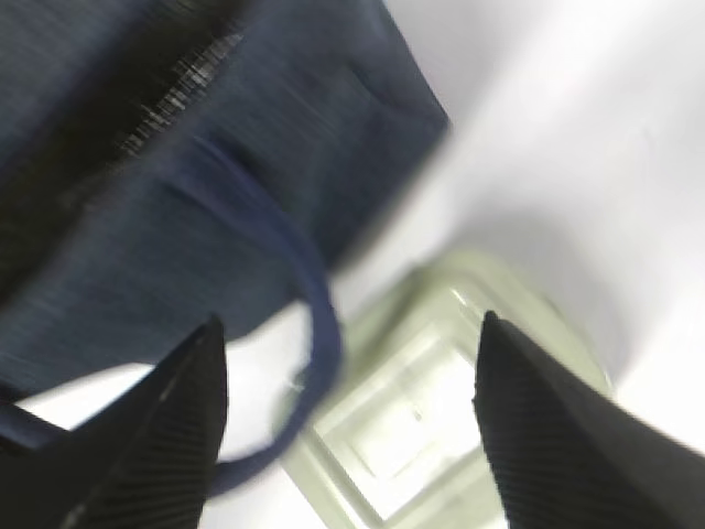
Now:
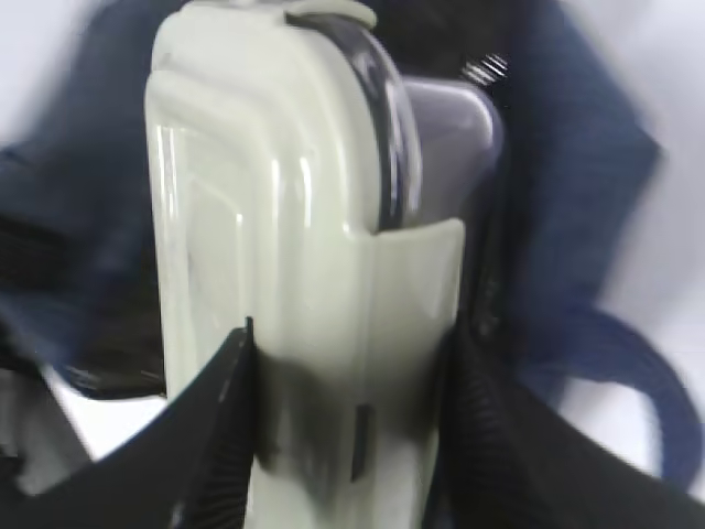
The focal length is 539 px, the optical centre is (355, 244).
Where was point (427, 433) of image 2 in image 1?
moved
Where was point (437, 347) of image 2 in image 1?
on the gripper
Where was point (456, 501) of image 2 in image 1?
on the gripper
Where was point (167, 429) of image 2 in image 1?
on the gripper
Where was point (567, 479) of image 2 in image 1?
on the gripper
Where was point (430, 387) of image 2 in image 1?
on the gripper
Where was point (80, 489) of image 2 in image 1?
on the gripper
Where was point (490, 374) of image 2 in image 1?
on the gripper
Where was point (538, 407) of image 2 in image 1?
on the gripper
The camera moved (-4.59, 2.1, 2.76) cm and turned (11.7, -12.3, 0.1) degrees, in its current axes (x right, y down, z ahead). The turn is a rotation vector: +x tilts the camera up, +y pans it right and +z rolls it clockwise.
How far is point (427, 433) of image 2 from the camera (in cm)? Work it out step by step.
In image 1: it moved, so can't triangulate
Depth by eye ≈ 10.5 cm
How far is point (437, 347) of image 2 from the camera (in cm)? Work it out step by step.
In image 1: it moves with the camera, so can't triangulate
Depth by eye ≈ 10.1 cm
